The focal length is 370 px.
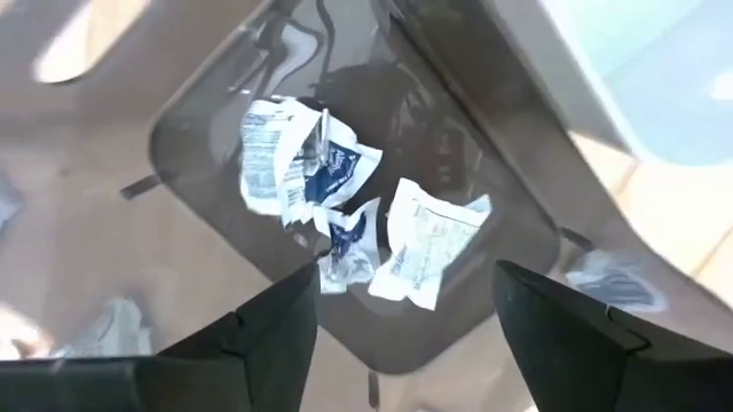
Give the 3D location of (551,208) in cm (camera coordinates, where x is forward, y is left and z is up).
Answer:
(17.3, -8.5, 0.0)

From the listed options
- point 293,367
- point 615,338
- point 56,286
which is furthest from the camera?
point 56,286

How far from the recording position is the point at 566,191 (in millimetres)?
170

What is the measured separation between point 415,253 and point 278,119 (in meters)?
0.07

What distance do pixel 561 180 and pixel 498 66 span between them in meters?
0.06

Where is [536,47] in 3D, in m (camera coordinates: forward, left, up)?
(0.091, -0.041, 0.040)

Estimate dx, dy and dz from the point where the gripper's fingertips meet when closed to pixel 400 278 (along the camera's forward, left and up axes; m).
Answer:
(0.044, -0.003, -0.010)

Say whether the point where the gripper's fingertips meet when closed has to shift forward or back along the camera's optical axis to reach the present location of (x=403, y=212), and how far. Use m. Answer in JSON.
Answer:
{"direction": "forward", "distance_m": 0.036}

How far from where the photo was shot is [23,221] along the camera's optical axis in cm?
16.2

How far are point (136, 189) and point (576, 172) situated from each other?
0.641 ft

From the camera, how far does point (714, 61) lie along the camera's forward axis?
0.506 feet

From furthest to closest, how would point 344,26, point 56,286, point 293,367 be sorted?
point 56,286, point 344,26, point 293,367

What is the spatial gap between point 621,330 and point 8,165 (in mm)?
218

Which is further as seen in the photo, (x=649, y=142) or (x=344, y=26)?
(x=344, y=26)

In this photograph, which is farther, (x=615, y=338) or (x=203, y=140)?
(x=203, y=140)

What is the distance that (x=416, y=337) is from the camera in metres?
0.19

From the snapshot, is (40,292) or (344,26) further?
(40,292)

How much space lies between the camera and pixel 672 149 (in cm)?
8.6

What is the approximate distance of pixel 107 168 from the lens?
156 mm

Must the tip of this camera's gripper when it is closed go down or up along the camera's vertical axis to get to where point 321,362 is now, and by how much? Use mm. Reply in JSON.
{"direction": "down", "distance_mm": 62}

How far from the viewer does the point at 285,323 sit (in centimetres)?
7.6

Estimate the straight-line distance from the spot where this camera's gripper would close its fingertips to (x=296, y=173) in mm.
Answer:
56

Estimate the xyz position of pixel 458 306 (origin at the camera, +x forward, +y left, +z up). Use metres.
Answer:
(0.188, -0.045, -0.049)

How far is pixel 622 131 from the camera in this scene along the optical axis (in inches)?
3.23

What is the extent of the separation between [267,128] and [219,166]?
37mm

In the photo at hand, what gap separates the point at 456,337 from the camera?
0.638ft

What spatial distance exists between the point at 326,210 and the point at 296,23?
0.07m
